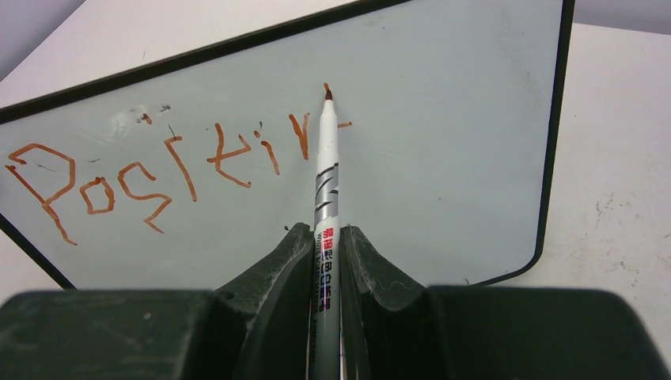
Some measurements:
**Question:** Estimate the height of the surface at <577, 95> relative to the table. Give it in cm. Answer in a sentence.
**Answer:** The surface at <577, 95> is 0.0 cm above the table.

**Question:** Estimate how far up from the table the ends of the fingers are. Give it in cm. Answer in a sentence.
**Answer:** The fingertips are 15.7 cm off the table.

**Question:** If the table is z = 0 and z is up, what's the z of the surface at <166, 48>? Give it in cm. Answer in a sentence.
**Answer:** Measured up from the table, the surface at <166, 48> is at 0.0 cm.

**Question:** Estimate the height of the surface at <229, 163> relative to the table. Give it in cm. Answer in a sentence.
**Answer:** The surface at <229, 163> is 15.8 cm above the table.

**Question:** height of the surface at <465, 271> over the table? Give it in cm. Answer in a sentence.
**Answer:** The surface at <465, 271> is 3.8 cm above the table.

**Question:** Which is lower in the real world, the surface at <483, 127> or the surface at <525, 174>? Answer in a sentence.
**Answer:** The one that's lower is the surface at <525, 174>.

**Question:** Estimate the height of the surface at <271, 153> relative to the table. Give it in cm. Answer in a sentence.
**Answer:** Measured up from the table, the surface at <271, 153> is at 15.7 cm.

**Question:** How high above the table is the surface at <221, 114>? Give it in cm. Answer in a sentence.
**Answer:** Relative to the table, the height of the surface at <221, 114> is 18.0 cm.

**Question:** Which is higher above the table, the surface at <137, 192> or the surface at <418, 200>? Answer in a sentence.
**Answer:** Of the surface at <137, 192> and the surface at <418, 200>, the surface at <137, 192> is higher.

